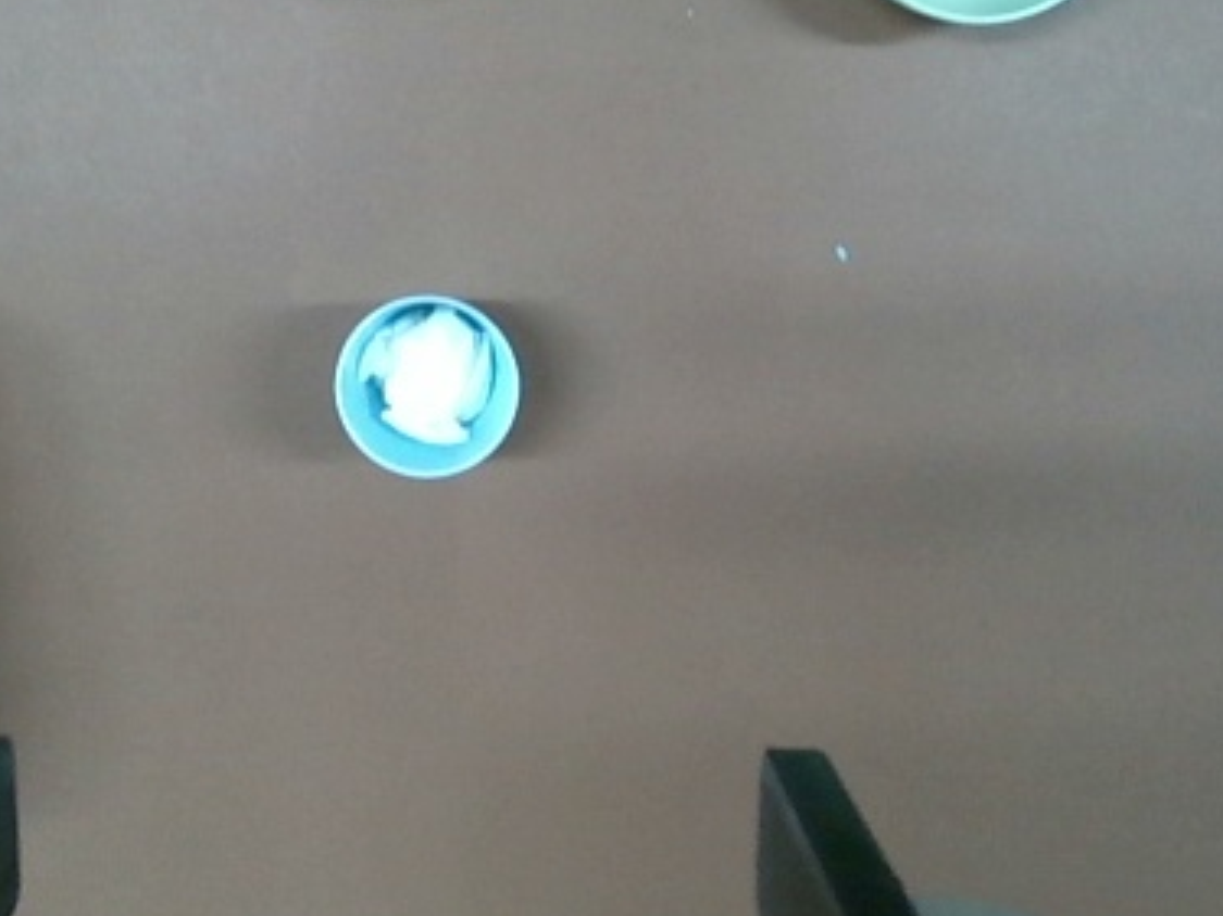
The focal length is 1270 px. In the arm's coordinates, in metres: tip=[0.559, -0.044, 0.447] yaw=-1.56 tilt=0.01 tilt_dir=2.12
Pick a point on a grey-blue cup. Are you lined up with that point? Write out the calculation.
Grey-blue cup: at (428, 383)
Spot straight below the gripper: (456, 391)
Error right in the image ≈ -0.013 m
Error up in the image ≈ 0.004 m
Image right, in the arm's axes = (cos(yaw), sin(yaw)) = (cos(-1.56), sin(-1.56)) = (0.011, -1.000)
Image up, in the arm's axes = (-sin(yaw), cos(yaw)) = (1.000, 0.011)
Move = error right · image right + error up · image up = -0.013 · (0.011, -1.000) + 0.004 · (1.000, 0.011) = (0.004, 0.013) m
New position = tip + move = (0.559, -0.044) + (0.004, 0.013) = (0.563, -0.031) m
Distance to move = √(0.004² + 0.013²) = 0.014 m
Lined up (within 0.02 m)? 0.014 < 0.02, so yes
